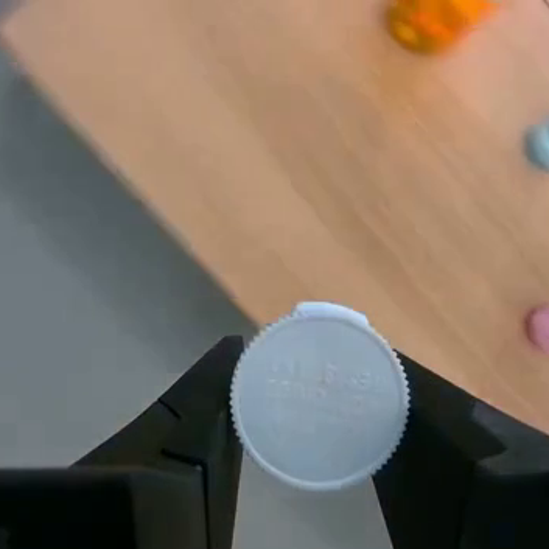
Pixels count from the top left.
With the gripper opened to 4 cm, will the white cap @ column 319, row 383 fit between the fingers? yes
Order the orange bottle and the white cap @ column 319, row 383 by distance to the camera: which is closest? That's the white cap.
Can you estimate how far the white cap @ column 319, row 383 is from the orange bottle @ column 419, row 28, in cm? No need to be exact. Best guess: 20 cm.
